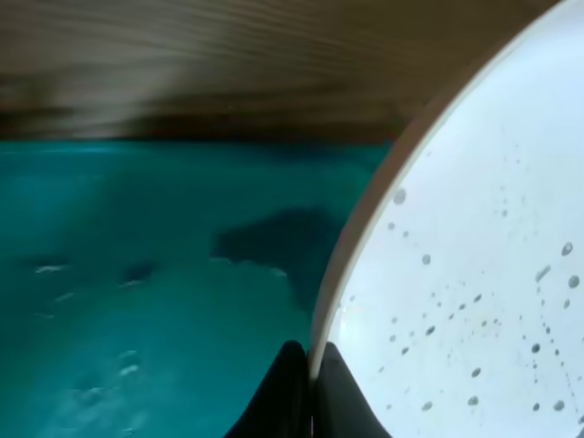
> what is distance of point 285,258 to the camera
25.7 centimeters
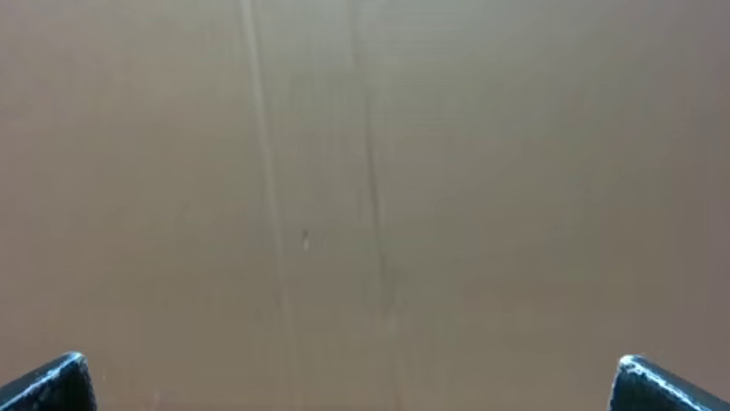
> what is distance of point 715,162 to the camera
57.0 centimeters
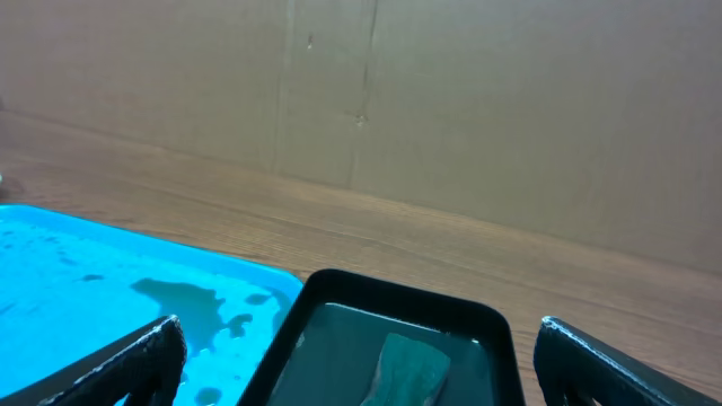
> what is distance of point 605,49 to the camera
49.3 centimeters
